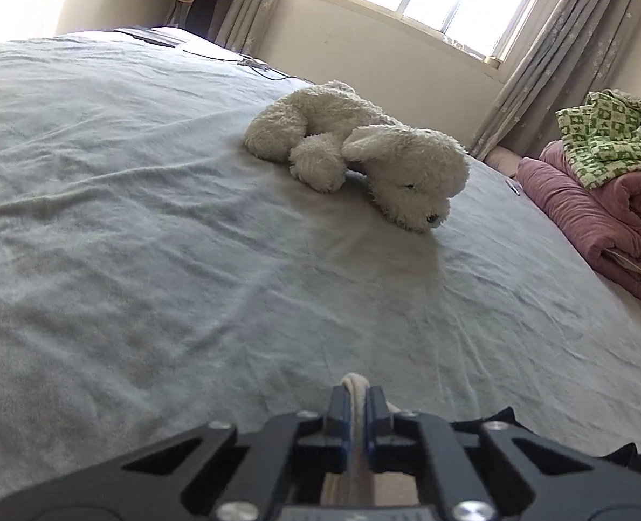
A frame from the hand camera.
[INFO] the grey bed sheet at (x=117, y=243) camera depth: 0.7 ft
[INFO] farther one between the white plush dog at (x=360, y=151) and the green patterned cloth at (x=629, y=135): The green patterned cloth
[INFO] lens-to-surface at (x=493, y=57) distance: 6.7 ft
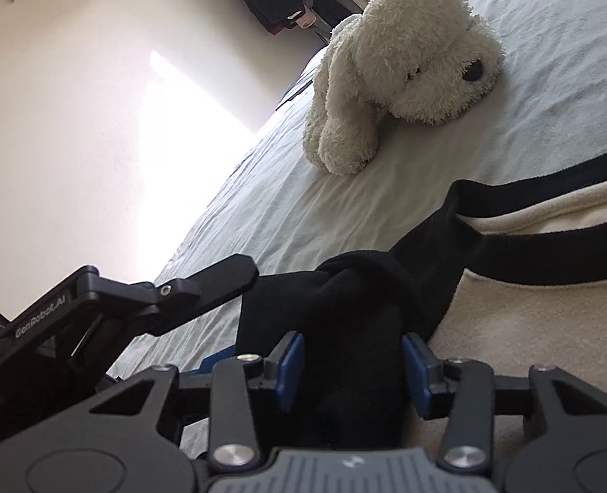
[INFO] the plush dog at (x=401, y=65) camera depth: 0.9 ft
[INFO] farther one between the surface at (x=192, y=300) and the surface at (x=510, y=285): The surface at (x=192, y=300)
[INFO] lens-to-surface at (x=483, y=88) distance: 0.9 ft
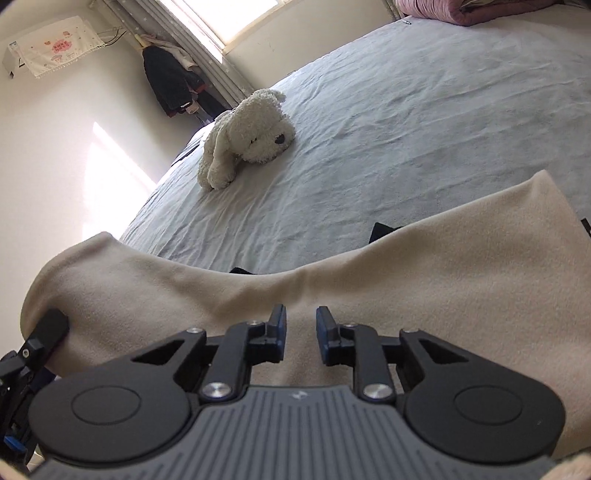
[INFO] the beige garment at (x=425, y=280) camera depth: 0.5 ft
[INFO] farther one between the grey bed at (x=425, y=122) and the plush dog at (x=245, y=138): The plush dog
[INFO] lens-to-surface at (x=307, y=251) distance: 0.8 ft
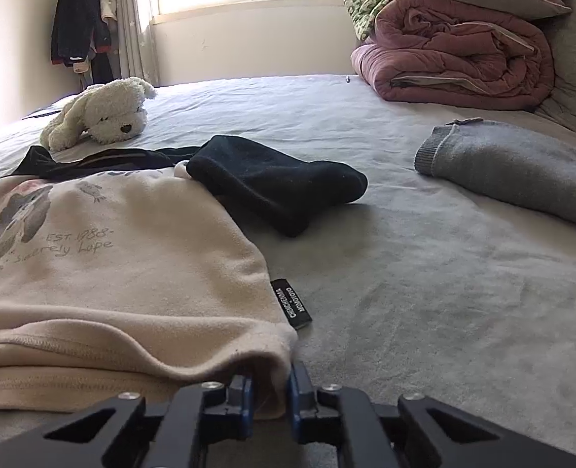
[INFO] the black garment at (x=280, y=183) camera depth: 0.9 ft
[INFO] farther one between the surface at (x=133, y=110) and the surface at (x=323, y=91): The surface at (x=323, y=91)
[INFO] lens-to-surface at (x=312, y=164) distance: 1.0 ft
